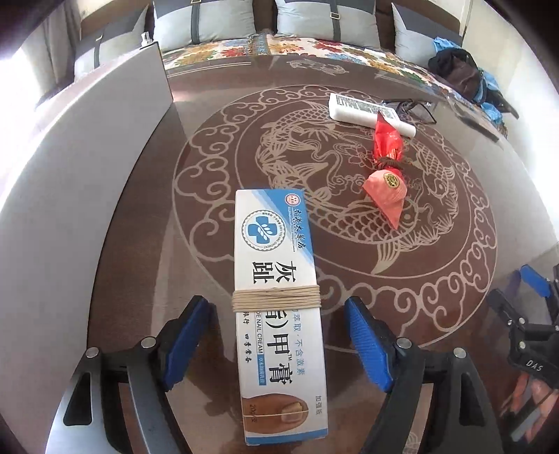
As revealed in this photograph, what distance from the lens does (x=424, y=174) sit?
0.18 m

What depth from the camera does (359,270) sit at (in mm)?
133

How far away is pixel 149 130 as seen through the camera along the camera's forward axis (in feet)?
0.62

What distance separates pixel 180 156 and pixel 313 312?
17.6 cm

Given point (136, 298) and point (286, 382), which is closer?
point (286, 382)

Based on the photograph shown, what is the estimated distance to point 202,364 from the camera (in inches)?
4.21

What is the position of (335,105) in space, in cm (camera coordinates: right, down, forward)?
(6.7, -14.8, 19.2)

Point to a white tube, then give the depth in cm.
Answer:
(367,112), 19.2 cm

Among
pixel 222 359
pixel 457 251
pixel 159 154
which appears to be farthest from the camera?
pixel 159 154

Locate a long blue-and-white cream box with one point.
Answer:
[281, 355]

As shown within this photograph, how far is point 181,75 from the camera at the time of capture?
28.8 centimetres

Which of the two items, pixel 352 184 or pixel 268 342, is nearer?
pixel 268 342

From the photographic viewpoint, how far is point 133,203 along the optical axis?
0.510ft

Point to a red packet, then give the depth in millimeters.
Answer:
(386, 168), 143 millimeters

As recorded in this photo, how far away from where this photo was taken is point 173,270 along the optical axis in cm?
13.1

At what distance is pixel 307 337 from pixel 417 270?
10.1 cm

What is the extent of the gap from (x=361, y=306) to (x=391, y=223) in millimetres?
79

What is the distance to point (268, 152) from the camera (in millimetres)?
179

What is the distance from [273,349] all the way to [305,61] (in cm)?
46.2

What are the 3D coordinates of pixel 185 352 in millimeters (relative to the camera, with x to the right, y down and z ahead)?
(-39, 48, 79)

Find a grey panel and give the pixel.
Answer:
[77, 168]
